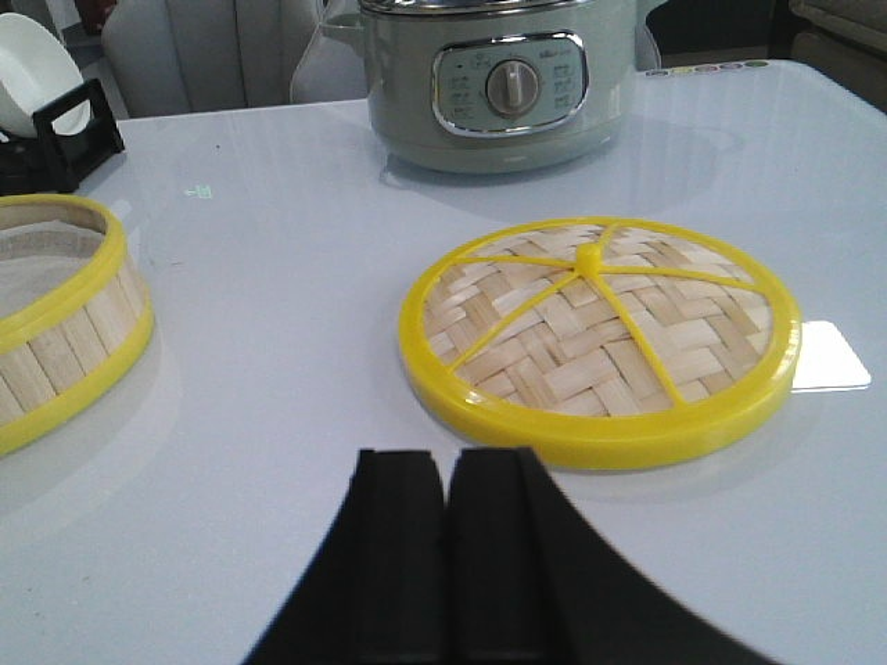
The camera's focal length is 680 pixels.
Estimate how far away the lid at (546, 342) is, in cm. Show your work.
Real span: about 20.5 cm
Endpoints: (401, 342), (798, 342)
Span in pixels = 798 - 401 = 397 px
Depth = focal length * real span / span in pixels = 680 * 20.5 / 397 = 35.1 cm
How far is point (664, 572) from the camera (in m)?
0.269
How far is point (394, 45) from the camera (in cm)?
55.4
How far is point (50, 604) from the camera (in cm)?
28.4
